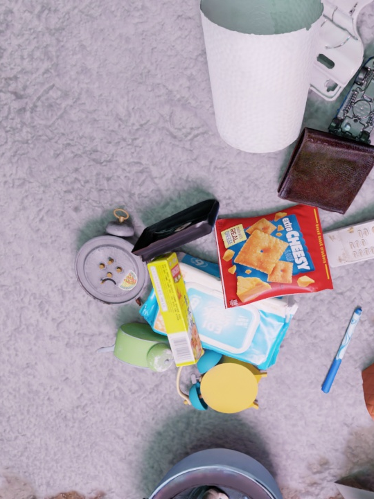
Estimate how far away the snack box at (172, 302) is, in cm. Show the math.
Edge pixels: (160, 256), (190, 365)
Actual size parallel to the image plane ≈ 15.0 cm
Size in the image = √((190 − 160)² + (365 − 256)²) = 113 px
Focal length ≈ 640 px
Distance from the camera = focal length × actual size / size in the image = 640 × 15.0 / 113 = 85.0 cm
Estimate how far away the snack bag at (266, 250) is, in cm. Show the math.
Edge pixels: (219, 264), (324, 245)
Actual size parallel to the image plane ≈ 14.3 cm
Size in the image = √((324 − 219)² + (264 − 245)²) = 107 px
Distance from the camera = focal length × actual size / size in the image = 640 × 14.3 / 107 = 85.5 cm
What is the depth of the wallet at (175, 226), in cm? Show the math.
Edge pixels: (131, 252), (218, 210)
Actual size parallel to the image plane ≈ 12.9 cm
Size in the image = √((218 − 131)² + (252 − 210)²) = 97 px
Distance from the camera = focal length × actual size / size in the image = 640 × 12.9 / 97 = 85.1 cm
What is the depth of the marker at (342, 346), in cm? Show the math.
Edge pixels: (359, 306), (323, 392)
Actual size parallel to the image plane ≈ 13.6 cm
Size in the image = √((359 − 323)² + (392 − 306)²) = 93 px
Distance from the camera = focal length × actual size / size in the image = 640 × 13.6 / 93 = 93.6 cm
